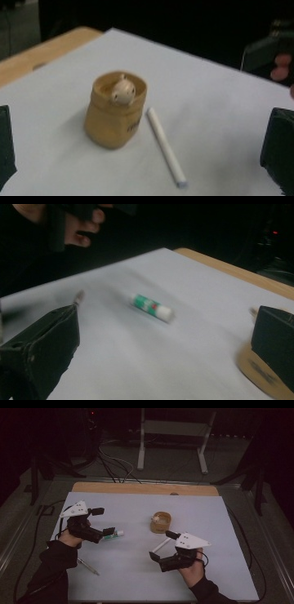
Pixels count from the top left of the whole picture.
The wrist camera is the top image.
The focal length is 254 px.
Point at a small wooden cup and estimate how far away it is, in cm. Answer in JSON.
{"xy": [115, 111], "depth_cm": 31.0}
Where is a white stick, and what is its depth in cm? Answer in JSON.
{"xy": [166, 145], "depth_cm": 34.9}
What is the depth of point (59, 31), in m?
1.567
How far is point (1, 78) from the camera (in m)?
0.481
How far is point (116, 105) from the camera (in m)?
0.304
